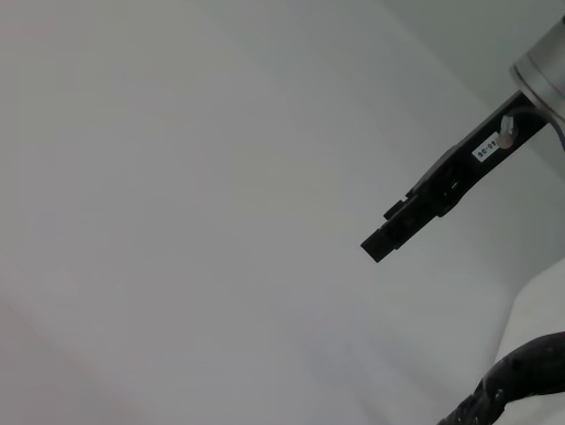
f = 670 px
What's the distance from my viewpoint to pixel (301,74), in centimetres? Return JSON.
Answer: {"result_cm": 77.7}
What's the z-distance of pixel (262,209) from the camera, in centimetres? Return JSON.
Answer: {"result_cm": 63.6}
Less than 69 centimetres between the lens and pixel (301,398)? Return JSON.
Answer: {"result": true}
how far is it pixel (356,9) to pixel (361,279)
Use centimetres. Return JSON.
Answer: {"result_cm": 42.2}
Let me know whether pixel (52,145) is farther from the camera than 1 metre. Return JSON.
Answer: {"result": false}
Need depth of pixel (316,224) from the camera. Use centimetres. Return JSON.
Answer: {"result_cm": 66.9}
